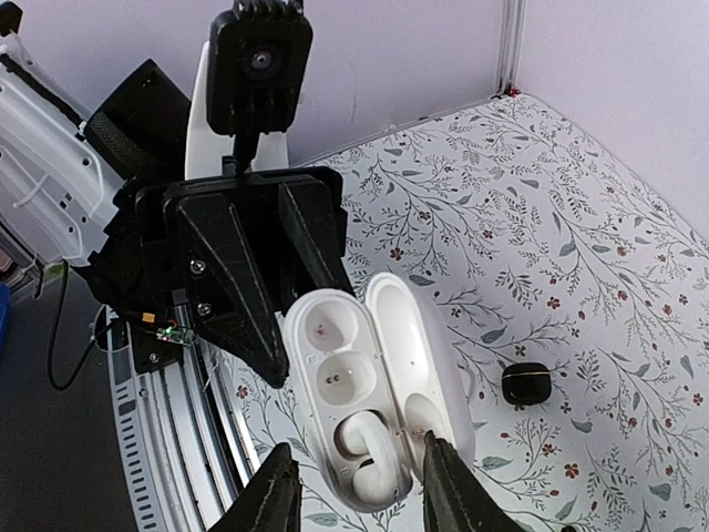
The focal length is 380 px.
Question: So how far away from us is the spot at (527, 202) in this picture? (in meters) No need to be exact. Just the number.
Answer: 0.51

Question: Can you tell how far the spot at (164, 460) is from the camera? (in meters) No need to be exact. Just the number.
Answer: 0.35

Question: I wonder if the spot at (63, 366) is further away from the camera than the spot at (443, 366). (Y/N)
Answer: Y

